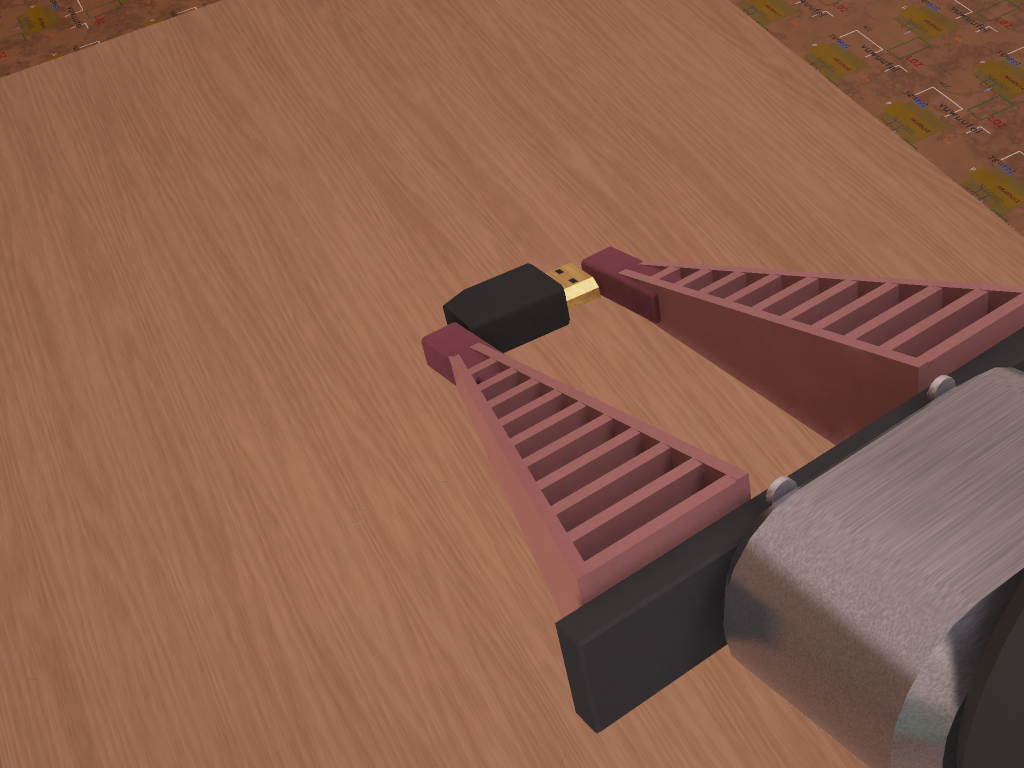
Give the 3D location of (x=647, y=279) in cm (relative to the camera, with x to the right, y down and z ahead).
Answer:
(2.9, -2.2, 23.6)

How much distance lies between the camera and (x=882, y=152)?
0.771m

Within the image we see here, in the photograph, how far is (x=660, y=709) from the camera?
1.764 ft

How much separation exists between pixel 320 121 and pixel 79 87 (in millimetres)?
215

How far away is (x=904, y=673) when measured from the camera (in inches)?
5.19

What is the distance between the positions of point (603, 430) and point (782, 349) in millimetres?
41

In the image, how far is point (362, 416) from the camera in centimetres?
66.6

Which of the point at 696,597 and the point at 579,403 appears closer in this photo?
the point at 696,597

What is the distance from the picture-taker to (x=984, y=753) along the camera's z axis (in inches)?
4.96

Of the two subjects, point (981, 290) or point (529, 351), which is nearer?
point (981, 290)

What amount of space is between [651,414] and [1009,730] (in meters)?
0.526

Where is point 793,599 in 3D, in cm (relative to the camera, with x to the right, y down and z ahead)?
(3.7, 2.8, 14.5)

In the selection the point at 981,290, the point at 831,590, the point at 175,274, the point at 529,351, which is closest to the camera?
the point at 831,590

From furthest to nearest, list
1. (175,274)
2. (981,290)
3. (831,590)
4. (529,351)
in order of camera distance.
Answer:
1. (175,274)
2. (529,351)
3. (981,290)
4. (831,590)

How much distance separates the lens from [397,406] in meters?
0.668

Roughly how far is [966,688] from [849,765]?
1.379ft

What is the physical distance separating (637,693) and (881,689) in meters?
0.037

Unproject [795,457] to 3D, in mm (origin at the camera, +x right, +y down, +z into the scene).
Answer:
(158, 41, 621)

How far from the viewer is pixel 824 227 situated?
73.1 cm

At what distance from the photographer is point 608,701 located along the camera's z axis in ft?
0.512

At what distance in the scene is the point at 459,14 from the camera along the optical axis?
3.021 ft
